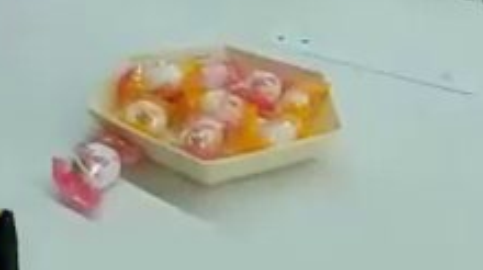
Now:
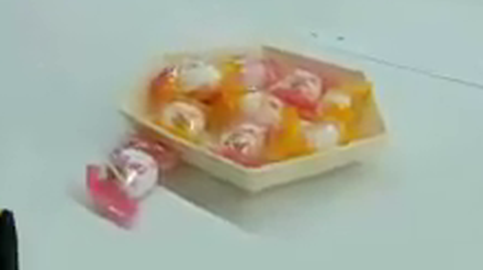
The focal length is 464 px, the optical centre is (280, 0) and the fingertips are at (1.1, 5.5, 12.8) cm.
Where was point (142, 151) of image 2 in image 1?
[106, 145]
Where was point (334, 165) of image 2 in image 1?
[290, 160]
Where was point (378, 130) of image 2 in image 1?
[333, 127]
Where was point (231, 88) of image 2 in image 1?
[192, 87]
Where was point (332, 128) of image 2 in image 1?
[289, 124]
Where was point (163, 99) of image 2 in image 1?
[127, 97]
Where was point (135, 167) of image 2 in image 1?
[98, 160]
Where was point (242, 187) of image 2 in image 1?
[200, 180]
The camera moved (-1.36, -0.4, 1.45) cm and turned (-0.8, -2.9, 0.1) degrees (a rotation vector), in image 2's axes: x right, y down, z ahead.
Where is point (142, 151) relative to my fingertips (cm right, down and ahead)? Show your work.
Same point in image 1: (106, 145)
Lens distortion: too large to triangulate
Depth ≈ 29.3 cm
Right of the camera ≈ -9.3 cm
Down from the camera ≈ 10.2 cm
Offset = (right, down, depth) - fingertips = (-9.3, 10.2, 29.3) - (1.1, 5.5, 12.8) = (-10.4, 4.7, 16.5) cm
Between the fingers? no
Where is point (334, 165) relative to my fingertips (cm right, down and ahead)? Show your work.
Same point in image 1: (290, 160)
Lens distortion: too large to triangulate
Depth ≈ 30.8 cm
Right of the camera ≈ 3.8 cm
Down from the camera ≈ 11.5 cm
Offset = (right, down, depth) - fingertips = (3.8, 11.5, 30.8) - (1.1, 5.5, 12.8) = (2.7, 6.0, 18.0) cm
Between the fingers? no
